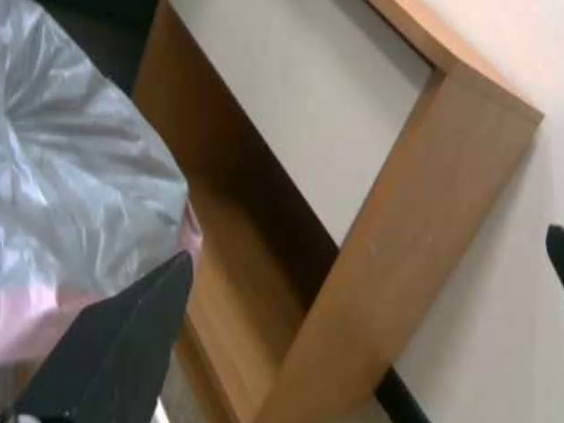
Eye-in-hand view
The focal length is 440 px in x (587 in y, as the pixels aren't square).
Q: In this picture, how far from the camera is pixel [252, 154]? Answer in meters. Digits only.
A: 0.854
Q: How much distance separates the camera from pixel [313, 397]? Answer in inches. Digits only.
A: 21.6
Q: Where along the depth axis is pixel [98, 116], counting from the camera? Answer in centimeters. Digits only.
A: 29.2
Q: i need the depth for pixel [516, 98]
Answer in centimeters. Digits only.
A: 45.6
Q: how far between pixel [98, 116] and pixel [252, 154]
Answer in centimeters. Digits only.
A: 56.6
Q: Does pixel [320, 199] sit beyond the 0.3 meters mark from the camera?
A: Yes
